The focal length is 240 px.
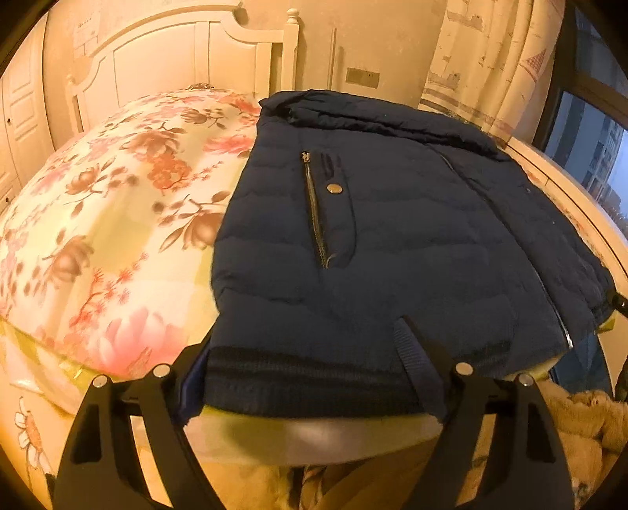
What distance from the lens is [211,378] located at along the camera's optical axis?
7.9 centimetres

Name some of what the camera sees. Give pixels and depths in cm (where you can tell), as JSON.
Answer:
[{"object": "patterned curtain", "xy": [483, 71]}, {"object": "chest zip", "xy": [316, 212], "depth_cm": 16.3}, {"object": "dark blue puffer jacket", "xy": [393, 220], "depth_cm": 16.5}, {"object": "white headboard", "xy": [188, 51]}, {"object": "fuzzy tan cloth", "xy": [581, 428]}, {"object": "dark window", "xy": [589, 149]}]

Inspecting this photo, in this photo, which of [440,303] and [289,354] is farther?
[440,303]

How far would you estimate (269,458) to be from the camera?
0.255 feet

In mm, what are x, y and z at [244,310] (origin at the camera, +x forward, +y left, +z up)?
(102, 30, -22)

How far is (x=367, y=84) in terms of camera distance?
1.01 metres

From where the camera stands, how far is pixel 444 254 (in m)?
0.15

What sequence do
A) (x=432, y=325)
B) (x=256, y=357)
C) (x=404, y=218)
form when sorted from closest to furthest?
(x=256, y=357) → (x=432, y=325) → (x=404, y=218)

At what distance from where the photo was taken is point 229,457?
0.07 m

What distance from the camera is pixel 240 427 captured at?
8.5 cm

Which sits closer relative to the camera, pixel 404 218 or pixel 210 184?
pixel 404 218

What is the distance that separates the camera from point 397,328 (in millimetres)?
108

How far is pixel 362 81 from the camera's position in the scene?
0.99m

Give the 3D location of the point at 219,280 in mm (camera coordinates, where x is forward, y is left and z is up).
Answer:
(118, 48, -11)

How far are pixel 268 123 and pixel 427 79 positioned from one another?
1.03 meters

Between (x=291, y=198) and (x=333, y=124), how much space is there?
22.2 cm

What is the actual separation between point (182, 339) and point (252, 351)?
52mm

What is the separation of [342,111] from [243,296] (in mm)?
346
